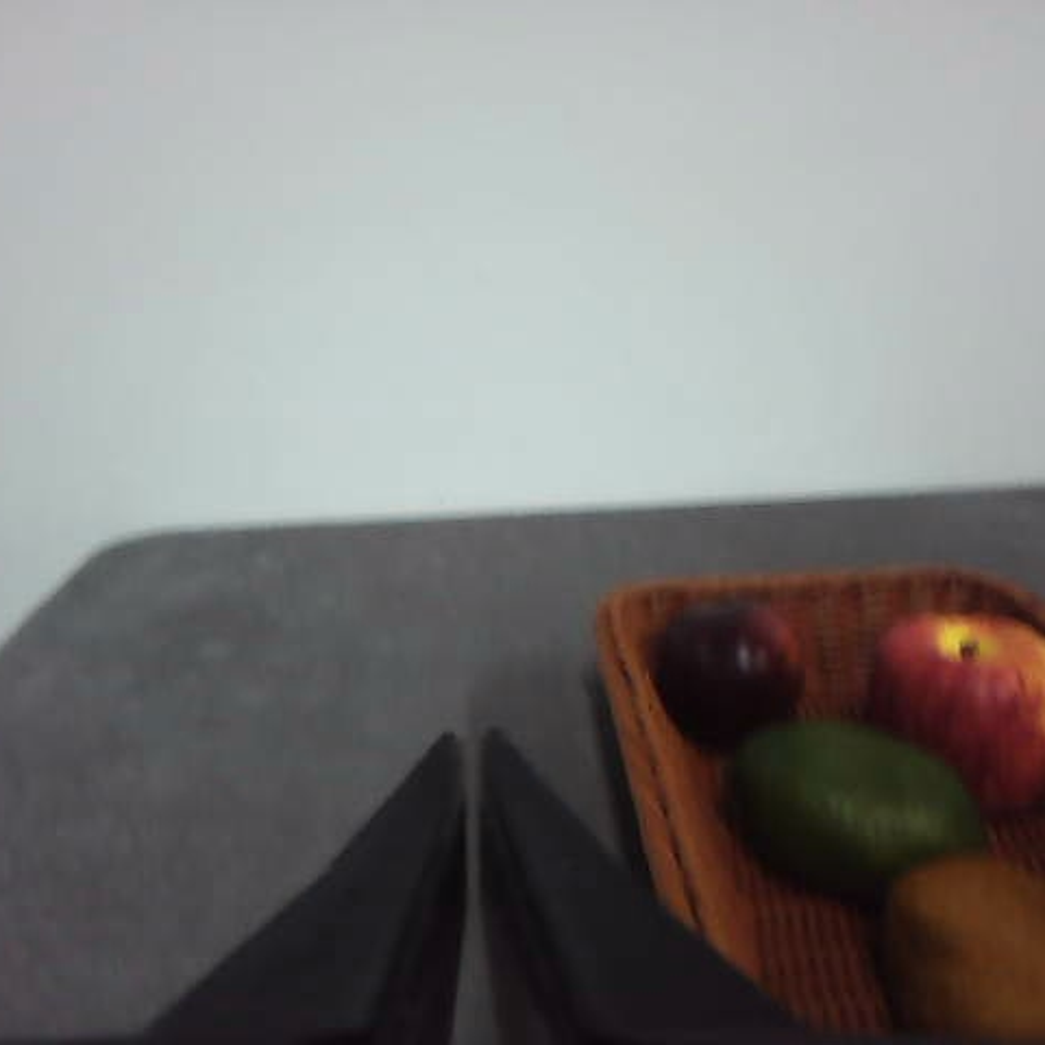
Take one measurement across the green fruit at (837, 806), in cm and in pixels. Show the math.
Physical size ≈ 7.1 cm
Edge pixels: (751, 852), (934, 756)
Size in pixels = √((934 - 751)² + (852 - 756)²) = 207 px
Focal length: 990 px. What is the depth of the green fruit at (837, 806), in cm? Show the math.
Distance from the camera = focal length × physical size / size in pixels = 990 × 7.1 / 207 = 34.0 cm
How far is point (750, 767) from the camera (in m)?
0.351
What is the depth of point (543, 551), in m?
0.687
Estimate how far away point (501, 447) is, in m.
0.744
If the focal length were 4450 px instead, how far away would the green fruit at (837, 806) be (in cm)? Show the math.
Distance from the camera = focal length × physical size / size in pixels = 4450 × 7.1 / 207 = 152.6 cm
